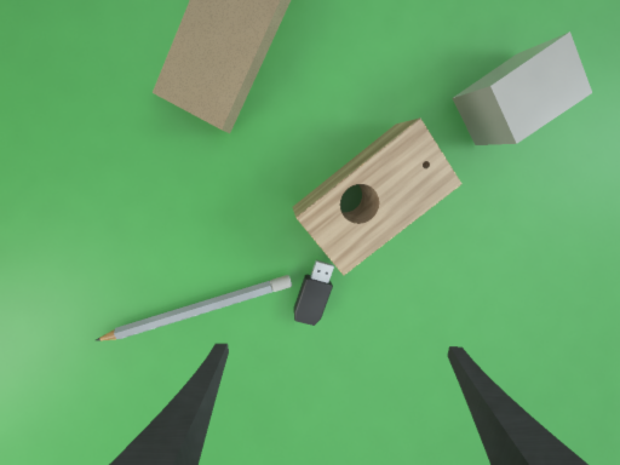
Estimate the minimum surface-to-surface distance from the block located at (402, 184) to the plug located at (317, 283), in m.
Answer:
Around 0.004 m.
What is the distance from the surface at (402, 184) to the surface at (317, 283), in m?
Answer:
Around 0.081 m.
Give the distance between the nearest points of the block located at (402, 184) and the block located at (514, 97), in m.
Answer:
Around 0.034 m.
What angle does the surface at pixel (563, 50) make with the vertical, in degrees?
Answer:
Around 90 deg.
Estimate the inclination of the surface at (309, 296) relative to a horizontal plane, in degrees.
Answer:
Around 1 deg.
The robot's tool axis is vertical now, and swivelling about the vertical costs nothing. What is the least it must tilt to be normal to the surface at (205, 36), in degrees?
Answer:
Around 33 deg.
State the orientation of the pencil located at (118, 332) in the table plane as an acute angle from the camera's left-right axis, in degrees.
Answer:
Around 16 deg.
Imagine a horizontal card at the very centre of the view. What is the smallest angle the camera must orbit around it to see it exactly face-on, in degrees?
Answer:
Around 15 deg.
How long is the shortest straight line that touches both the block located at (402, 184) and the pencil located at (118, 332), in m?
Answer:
Around 0.030 m.
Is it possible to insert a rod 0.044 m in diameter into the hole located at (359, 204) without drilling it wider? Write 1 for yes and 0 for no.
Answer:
0
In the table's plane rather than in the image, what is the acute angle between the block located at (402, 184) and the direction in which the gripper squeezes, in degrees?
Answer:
Around 38 deg.
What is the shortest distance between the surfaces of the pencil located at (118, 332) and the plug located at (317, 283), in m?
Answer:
Around 0.006 m.
